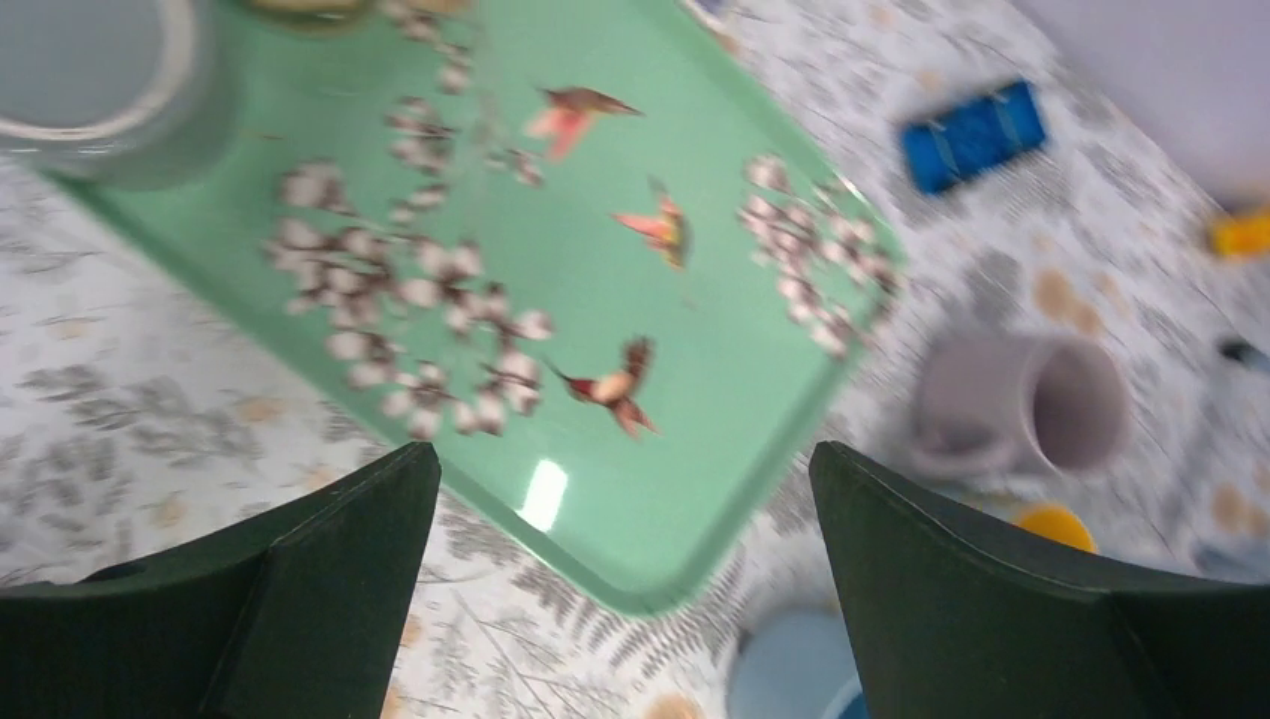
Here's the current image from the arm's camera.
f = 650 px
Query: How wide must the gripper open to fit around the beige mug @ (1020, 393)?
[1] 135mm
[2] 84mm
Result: 2
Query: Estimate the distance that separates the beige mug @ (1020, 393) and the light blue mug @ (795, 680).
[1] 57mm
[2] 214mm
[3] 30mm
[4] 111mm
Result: 2
